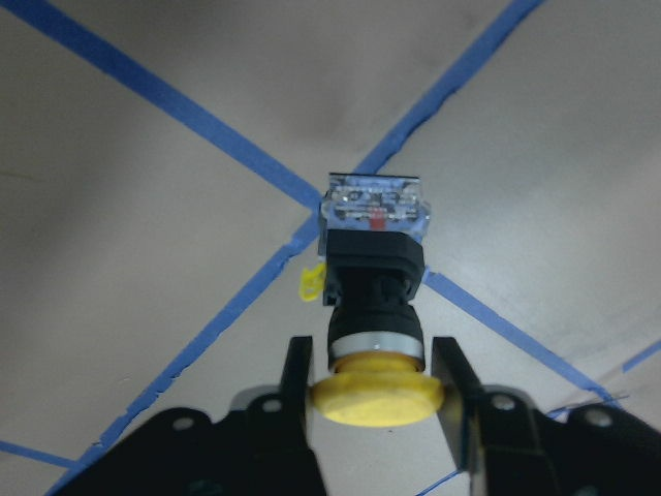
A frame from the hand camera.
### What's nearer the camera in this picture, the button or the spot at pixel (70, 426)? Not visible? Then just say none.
button

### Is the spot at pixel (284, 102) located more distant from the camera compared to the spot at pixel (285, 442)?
yes

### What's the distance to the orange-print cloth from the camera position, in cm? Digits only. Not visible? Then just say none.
none

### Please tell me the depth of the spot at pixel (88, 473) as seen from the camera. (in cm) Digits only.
8.9

